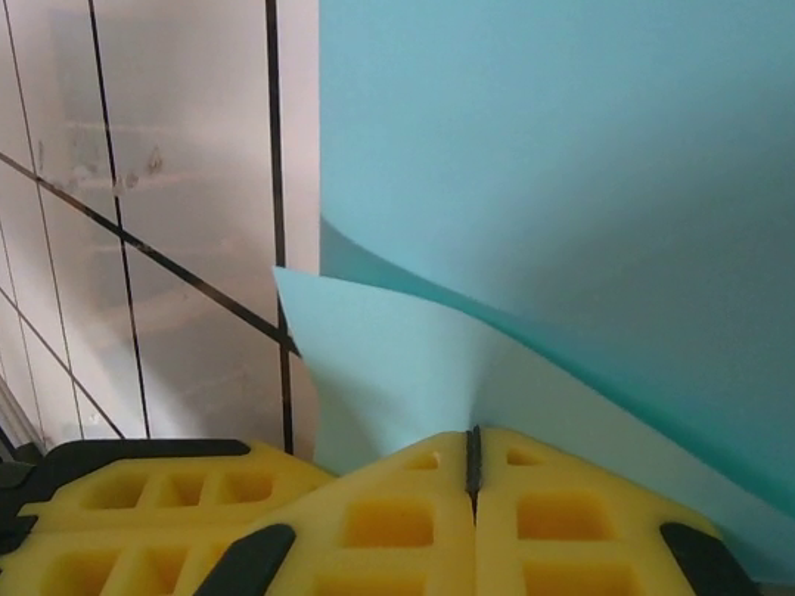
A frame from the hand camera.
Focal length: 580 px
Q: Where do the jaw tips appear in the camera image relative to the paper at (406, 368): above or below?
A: below
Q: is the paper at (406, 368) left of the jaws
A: yes
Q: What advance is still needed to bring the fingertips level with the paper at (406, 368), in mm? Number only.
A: 16
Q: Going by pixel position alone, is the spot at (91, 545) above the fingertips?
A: no
